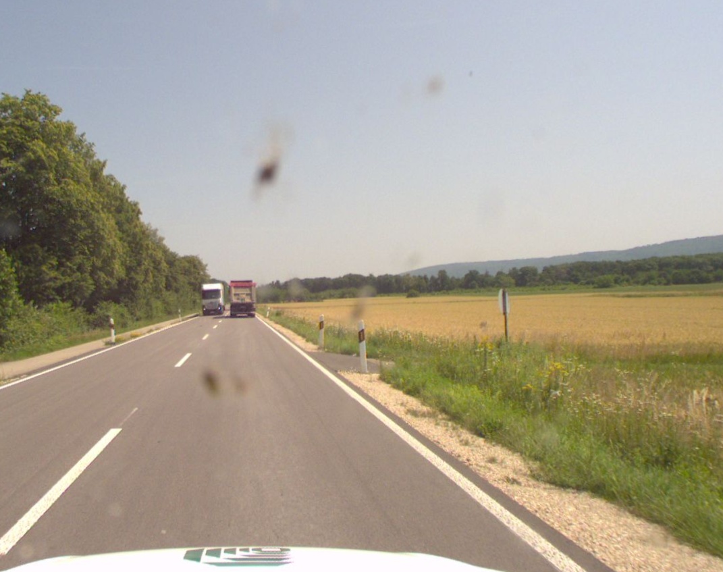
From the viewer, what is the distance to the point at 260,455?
6294 mm

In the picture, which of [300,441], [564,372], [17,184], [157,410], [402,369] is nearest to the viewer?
[300,441]

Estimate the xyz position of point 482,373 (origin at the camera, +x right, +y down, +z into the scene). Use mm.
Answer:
(1942, 1513, 12049)

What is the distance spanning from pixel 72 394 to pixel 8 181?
34.1 m

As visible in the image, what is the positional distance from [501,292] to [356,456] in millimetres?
10012

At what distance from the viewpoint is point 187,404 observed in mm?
9501

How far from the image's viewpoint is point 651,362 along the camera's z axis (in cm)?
1769

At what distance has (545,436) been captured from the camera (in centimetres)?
668

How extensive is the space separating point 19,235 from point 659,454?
4187 cm

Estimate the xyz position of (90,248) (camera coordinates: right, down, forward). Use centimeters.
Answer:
(-2004, -274, 4515)

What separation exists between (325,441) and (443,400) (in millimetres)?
3387

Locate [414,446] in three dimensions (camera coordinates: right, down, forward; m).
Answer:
(0.46, 1.61, 6.87)

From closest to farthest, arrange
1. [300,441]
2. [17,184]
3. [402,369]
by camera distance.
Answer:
[300,441] < [402,369] < [17,184]

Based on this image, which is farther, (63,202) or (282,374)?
(63,202)

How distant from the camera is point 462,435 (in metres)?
8.02

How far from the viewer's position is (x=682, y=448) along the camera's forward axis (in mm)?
6681

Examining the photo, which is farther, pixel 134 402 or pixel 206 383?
pixel 206 383

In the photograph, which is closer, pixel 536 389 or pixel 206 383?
pixel 536 389

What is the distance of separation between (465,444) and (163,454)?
3233mm

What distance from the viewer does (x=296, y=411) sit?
905cm

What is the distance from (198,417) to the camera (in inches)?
328

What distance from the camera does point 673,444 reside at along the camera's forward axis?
682cm

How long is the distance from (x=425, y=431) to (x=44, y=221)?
37.9m
